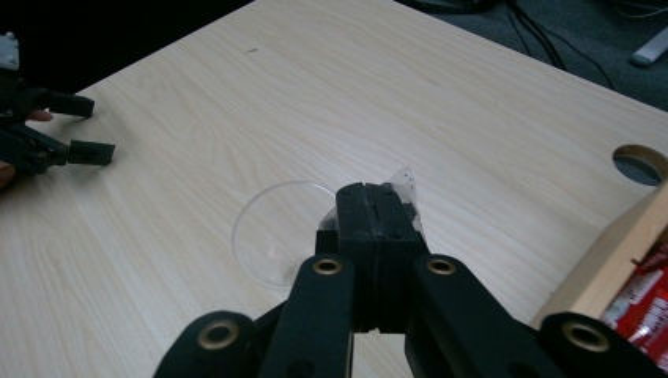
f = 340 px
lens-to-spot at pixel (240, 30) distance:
494mm
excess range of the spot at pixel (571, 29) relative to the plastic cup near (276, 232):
1219mm
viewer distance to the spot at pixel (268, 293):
275mm
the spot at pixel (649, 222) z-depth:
207mm
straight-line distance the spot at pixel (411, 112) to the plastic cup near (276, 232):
222mm
